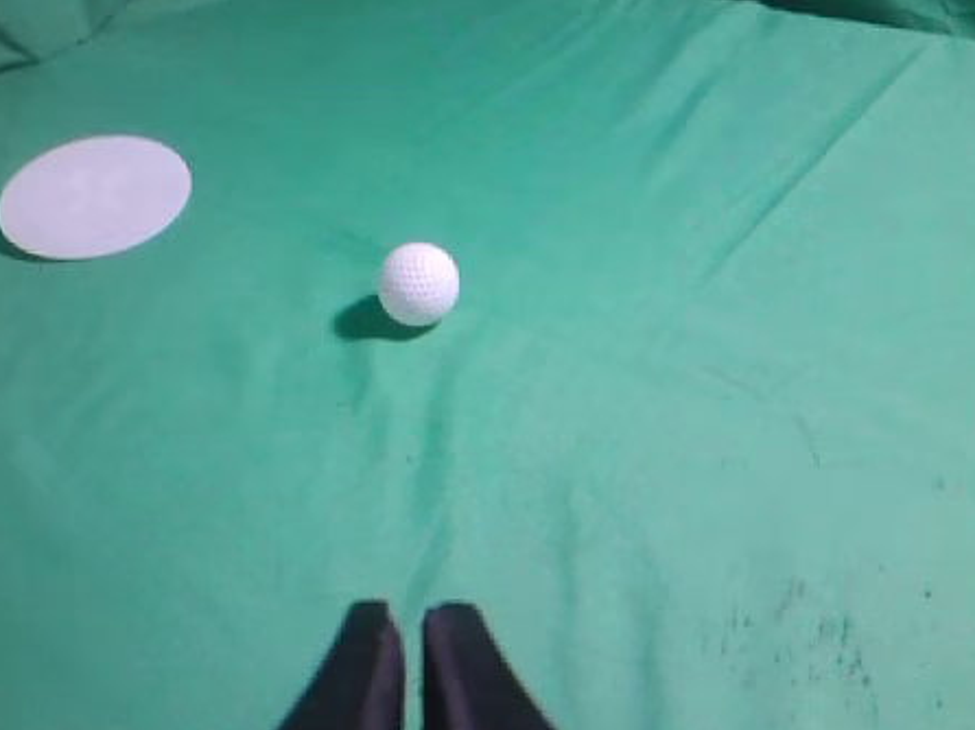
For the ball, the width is 3.8 cm.
